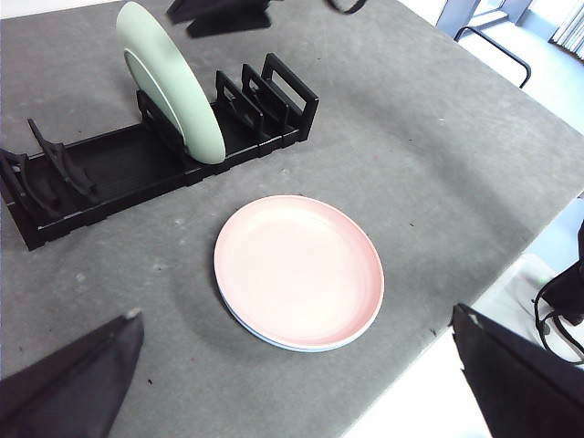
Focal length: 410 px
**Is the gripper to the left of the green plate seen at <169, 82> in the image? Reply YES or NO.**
NO

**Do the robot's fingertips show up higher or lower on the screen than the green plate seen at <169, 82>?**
The robot's fingertips are lower in the image.

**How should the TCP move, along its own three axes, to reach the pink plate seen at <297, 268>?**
It's 0.3 centimetres left, 16.3 centimetres down and 34.9 centimetres forward.

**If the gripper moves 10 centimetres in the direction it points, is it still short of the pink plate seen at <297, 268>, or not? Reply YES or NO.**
YES

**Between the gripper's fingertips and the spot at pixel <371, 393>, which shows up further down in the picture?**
In the picture, the spot at pixel <371, 393> appears further down.

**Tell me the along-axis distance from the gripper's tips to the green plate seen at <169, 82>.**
Close to 32.9 centimetres.

